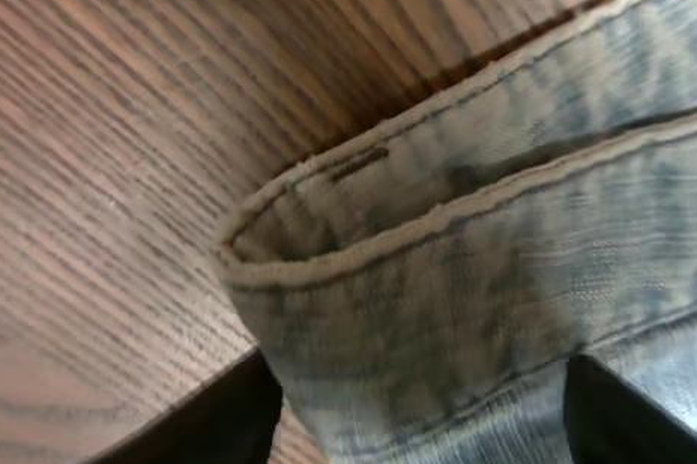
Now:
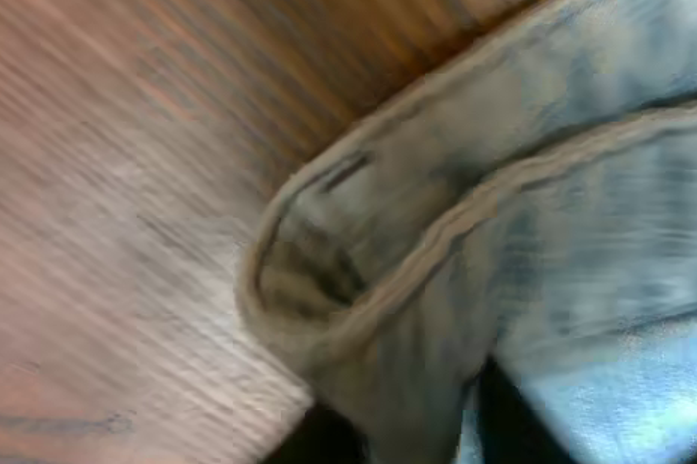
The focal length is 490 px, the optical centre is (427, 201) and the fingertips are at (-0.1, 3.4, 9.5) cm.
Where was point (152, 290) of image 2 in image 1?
[166, 285]
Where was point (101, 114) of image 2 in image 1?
[130, 122]
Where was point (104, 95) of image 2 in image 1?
[134, 105]
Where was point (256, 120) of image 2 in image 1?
[270, 129]
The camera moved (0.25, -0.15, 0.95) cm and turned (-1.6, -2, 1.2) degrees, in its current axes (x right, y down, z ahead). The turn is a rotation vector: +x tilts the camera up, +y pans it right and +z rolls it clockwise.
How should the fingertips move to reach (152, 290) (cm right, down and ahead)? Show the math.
In image 1: (166, 285)
Lens distortion: small
Without the rotation = (166, 285) rotated by (1.6, 2, -1.2) degrees = (190, 275)
Parallax in x = 190 - 152 = 38 px
Pixels from centre = 190 - 427 = -237 px
Depth = (focal length × move right - pixels from centre × move ahead) / parallax = (490 × 0.25 - (-237) × 0.95) / 38 = (122.5 - (-225.15)) / 38 = 347.65 / 38 = 9.1 cm
Right of the camera = (x - centre x) × depth / focal length = (152 - 427) × 9.1 / 490 = -5.1 cm
Down from the camera = (y - centre y) × depth / focal length = (290 - 201) × 9.1 / 490 = 1.7 cm
From the fingertips = (right, down, depth) - fingertips = (-5.1, 1.7, 9.1) - (-0.1, 3.4, 9.5) = (-5.0, -1.7, -0.4) cm
Between the fingers? no
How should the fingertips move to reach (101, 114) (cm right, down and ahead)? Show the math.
In image 1: (130, 122)
Lens distortion: small
Without the rotation = (130, 122) rotated by (1.6, 2, -1.2) degrees = (150, 116)
Parallax in x = 150 - 101 = 49 px
Pixels from centre = 150 - 427 = -277 px
Depth = (focal length × move right - pixels from centre × move ahead) / parallax = (490 × 0.25 - (-277) × 0.95) / 49 = (122.5 - (-263.15)) / 49 = 385.65 / 49 = 7.9 cm
Right of the camera = (x - centre x) × depth / focal length = (101 - 427) × 7.9 / 490 = -5.3 cm
Down from the camera = (y - centre y) × depth / focal length = (114 - 201) × 7.9 / 490 = -1.4 cm
From the fingertips = (right, down, depth) - fingertips = (-5.3, -1.4, 7.9) - (-0.1, 3.4, 9.5) = (-5.2, -4.8, -1.6) cm
Between the fingers? no
